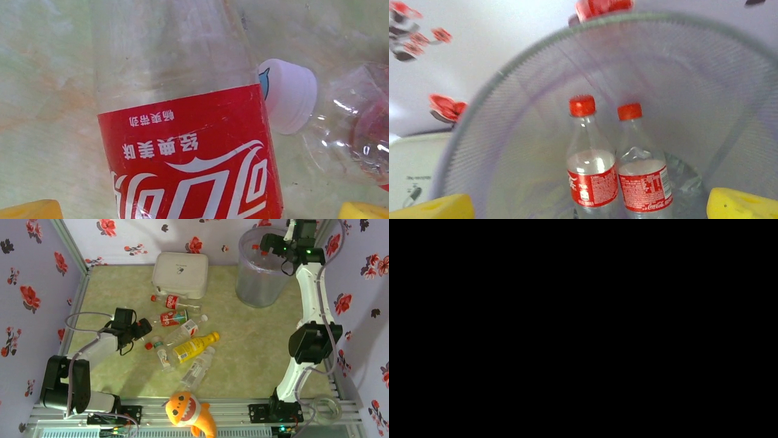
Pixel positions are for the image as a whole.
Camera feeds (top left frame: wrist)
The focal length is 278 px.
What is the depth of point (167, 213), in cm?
7.8
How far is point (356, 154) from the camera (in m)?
0.127
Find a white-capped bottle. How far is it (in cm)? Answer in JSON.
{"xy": [366, 126], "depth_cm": 12.1}
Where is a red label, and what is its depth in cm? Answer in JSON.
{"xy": [188, 183], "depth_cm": 7.7}
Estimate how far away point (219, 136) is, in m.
0.078
